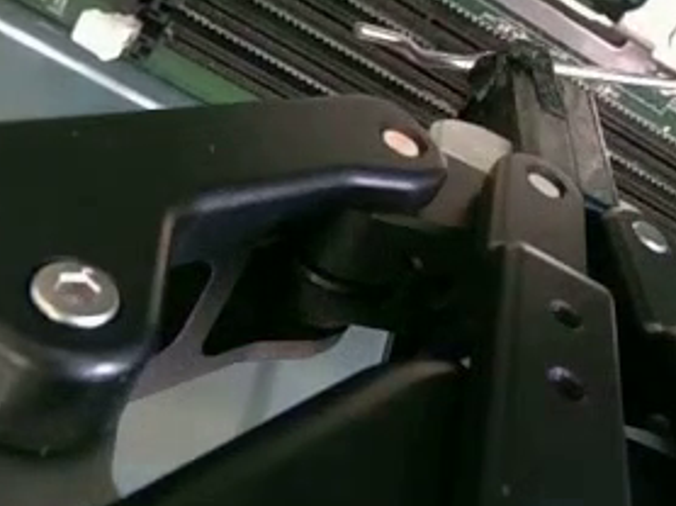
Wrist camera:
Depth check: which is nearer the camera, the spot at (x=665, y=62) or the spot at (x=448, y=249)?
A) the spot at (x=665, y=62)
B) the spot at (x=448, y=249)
B
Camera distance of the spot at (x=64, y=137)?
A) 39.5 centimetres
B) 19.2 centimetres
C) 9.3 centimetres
C
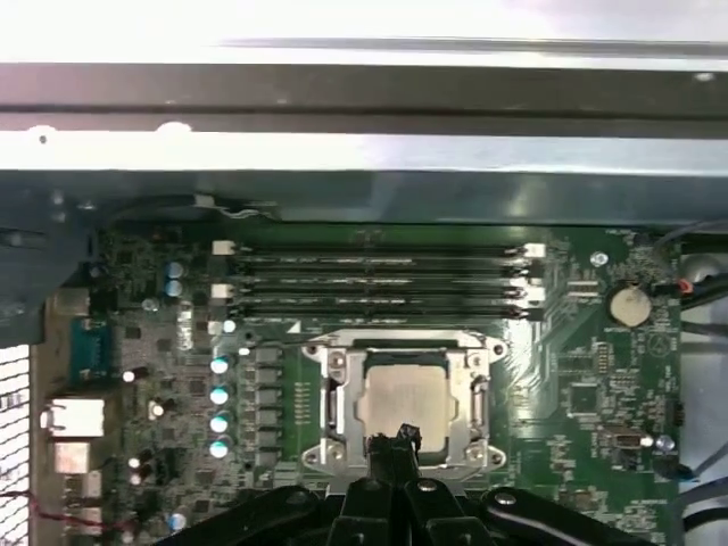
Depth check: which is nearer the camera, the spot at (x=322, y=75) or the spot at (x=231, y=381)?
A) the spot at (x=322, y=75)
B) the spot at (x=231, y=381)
A
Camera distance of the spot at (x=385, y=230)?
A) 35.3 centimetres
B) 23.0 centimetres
B
